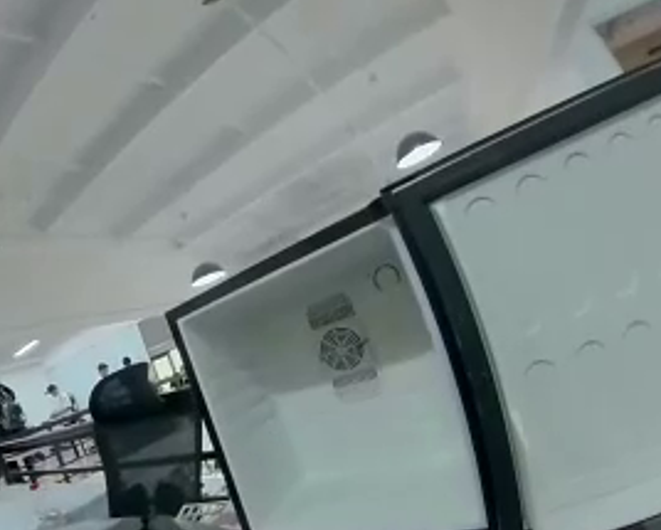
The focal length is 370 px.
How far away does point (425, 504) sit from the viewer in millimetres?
547

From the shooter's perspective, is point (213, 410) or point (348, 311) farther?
point (348, 311)

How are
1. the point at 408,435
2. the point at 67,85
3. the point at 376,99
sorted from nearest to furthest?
the point at 408,435 < the point at 67,85 < the point at 376,99

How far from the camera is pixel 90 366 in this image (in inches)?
165.41

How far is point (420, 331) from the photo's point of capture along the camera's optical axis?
0.713 meters

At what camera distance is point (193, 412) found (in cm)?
101.5

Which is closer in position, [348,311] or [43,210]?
[348,311]

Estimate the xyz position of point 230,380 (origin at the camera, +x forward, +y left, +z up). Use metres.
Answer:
(0.674, 0.178, -0.218)

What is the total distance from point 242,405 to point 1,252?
4608mm

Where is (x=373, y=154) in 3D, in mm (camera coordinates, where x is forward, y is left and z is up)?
(5627, -639, 1534)

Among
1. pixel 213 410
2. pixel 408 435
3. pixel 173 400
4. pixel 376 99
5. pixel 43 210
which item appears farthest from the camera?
pixel 376 99

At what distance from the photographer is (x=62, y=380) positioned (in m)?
3.878

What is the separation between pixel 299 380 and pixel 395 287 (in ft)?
0.886

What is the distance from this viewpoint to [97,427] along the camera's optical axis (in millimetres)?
1092

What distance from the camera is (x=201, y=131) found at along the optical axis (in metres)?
4.099

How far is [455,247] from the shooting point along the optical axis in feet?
1.489

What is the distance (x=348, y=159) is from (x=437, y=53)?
5.882ft

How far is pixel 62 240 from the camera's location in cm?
417.8

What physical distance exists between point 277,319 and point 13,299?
4.401 meters

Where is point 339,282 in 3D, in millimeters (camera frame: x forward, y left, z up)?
(758, -17, -33)

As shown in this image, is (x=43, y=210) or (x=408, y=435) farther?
(x=43, y=210)

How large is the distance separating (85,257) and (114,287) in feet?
1.952

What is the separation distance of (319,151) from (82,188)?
322.9 cm
